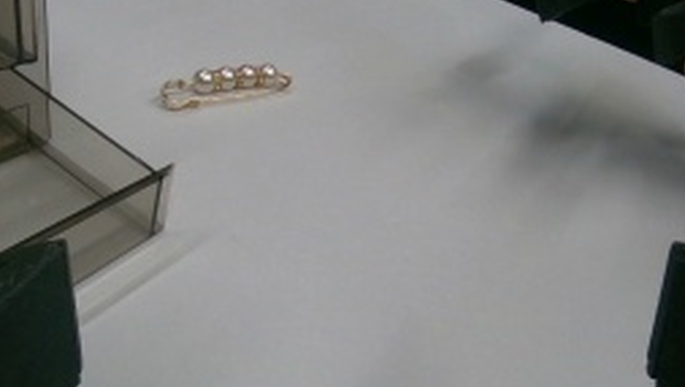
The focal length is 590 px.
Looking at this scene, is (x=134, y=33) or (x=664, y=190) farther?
(x=664, y=190)

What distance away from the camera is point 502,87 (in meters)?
0.41

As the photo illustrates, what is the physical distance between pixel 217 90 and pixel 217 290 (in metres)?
0.14

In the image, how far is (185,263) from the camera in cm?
20.6

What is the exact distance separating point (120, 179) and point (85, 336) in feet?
0.20

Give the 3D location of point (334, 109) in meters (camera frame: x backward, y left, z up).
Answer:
(-0.322, 0.005, 0.045)

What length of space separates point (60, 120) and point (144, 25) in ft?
0.46

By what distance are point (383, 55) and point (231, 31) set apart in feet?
0.33

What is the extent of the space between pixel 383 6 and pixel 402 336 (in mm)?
327

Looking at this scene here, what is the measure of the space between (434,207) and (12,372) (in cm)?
22.4

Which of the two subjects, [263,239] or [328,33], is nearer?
[263,239]

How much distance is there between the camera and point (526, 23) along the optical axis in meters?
0.55

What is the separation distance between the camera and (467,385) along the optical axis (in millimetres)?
200

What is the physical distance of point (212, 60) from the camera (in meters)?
0.33

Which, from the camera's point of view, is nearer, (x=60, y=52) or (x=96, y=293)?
(x=96, y=293)

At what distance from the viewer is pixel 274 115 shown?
0.30m

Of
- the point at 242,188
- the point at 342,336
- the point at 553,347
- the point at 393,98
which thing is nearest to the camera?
the point at 342,336

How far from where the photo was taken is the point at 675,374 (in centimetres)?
8.1

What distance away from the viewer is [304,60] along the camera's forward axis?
359 millimetres

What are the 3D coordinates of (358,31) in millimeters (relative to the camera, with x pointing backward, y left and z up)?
(-420, -11, 114)

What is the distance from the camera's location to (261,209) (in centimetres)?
24.1

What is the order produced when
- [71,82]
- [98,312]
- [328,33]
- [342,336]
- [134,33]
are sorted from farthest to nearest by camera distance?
[328,33] → [134,33] → [71,82] → [342,336] → [98,312]

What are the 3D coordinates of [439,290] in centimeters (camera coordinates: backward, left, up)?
(-23.3, -3.8, -3.9)
